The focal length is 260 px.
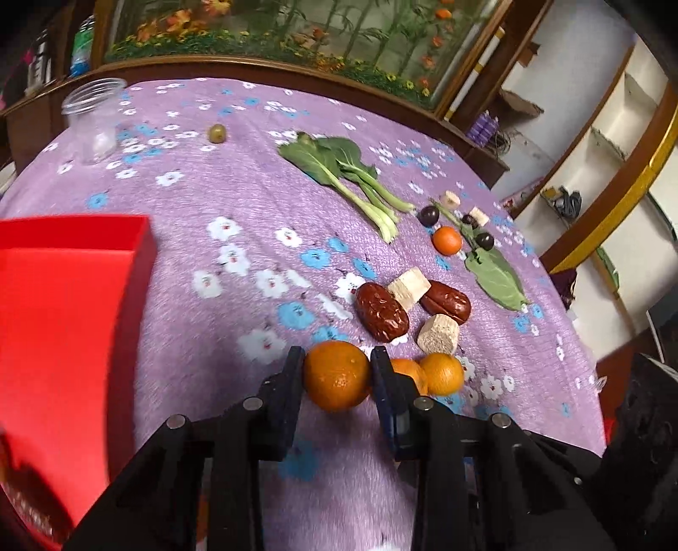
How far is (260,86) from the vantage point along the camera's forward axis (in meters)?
0.411

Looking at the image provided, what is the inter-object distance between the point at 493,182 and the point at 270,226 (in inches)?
69.39

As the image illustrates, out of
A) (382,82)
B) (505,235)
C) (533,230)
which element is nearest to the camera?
(505,235)

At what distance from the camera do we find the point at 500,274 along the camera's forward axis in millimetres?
285

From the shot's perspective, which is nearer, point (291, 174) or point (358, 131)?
point (291, 174)

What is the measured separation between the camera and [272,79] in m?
0.842

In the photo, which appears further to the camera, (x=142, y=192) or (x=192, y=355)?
(x=142, y=192)

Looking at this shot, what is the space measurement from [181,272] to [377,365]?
0.444 feet

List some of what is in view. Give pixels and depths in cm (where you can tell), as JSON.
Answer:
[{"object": "orange mandarin", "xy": [337, 374], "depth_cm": 10.7}, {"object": "red box", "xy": [64, 296]}]

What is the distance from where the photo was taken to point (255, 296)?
0.530 ft

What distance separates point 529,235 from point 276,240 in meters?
1.536

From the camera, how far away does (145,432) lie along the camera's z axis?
3.55 inches

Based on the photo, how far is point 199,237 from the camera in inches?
6.68

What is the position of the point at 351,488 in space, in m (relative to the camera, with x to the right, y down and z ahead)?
(0.007, 0.112, 0.112)

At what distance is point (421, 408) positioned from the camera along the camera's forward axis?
7.4cm

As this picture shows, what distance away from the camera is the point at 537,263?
1.279 feet

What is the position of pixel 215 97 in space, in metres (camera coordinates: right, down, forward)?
(-0.214, -0.326, 0.327)

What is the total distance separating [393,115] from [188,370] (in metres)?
1.401
